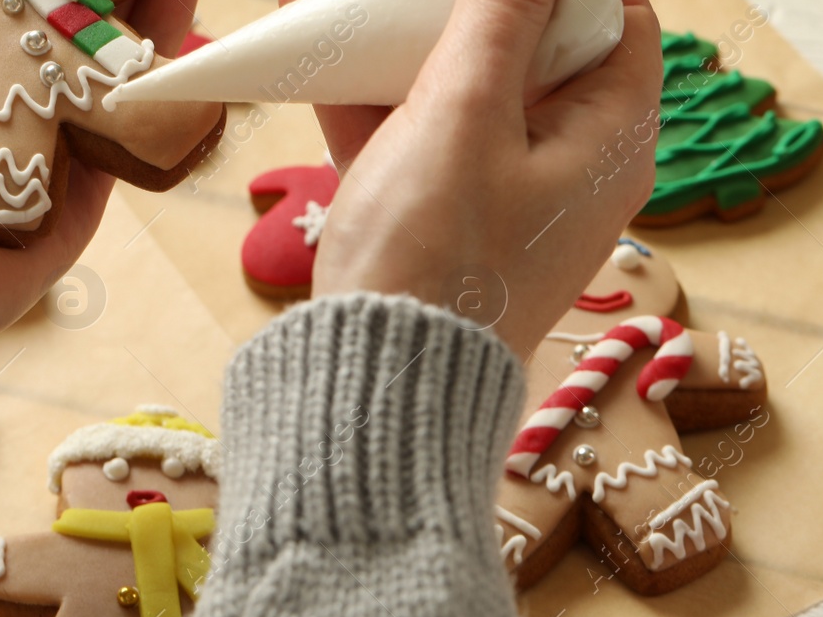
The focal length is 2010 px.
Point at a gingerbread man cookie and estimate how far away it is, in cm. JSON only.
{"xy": [9, 31], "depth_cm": 59.2}
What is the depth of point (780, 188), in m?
0.68
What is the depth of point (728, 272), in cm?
66.6
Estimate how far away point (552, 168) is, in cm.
53.0
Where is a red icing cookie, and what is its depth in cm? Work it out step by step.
Pixel: (287, 228)
Endpoints: (268, 295), (306, 166)
Size in pixels = √((306 − 268)² + (295 − 166)²) = 134 px
Physical size ≈ 4.4 cm
Distance = focal length × physical size ÷ size in pixels = 2010 × 4.4 ÷ 134 = 66.0 cm
